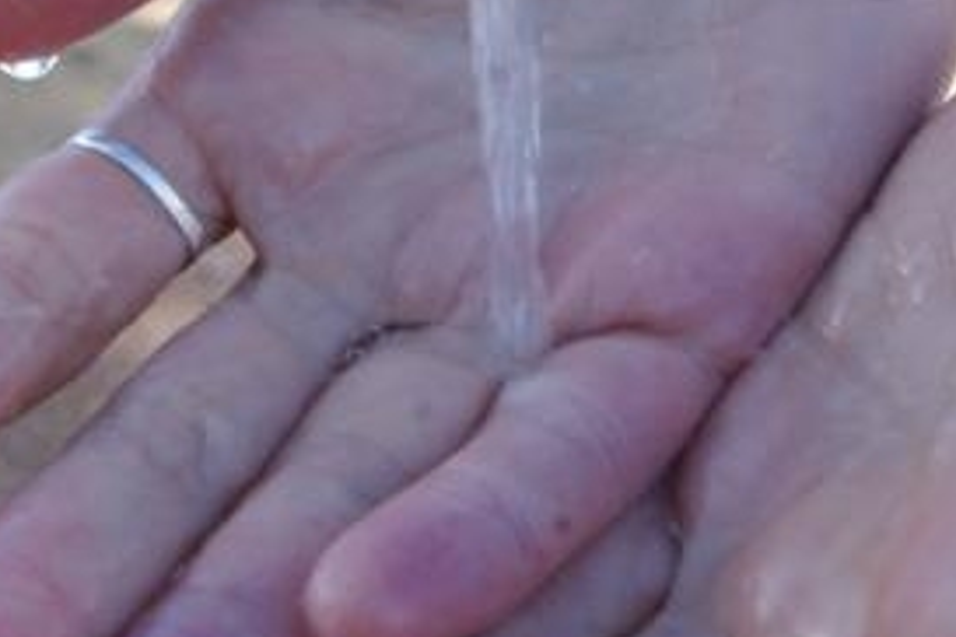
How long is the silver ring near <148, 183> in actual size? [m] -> About 0.019 m.
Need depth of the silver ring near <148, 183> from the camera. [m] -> Looks like 0.427 m.
